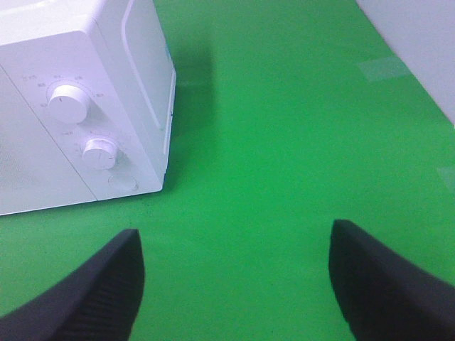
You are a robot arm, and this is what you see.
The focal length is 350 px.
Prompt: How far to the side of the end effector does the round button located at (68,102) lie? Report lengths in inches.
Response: Left by 5.8 in

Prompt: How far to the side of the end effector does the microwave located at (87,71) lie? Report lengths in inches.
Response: Left by 5.0 in

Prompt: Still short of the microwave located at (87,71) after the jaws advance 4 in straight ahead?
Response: Yes

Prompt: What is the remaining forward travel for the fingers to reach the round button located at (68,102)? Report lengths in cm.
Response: 24.1 cm

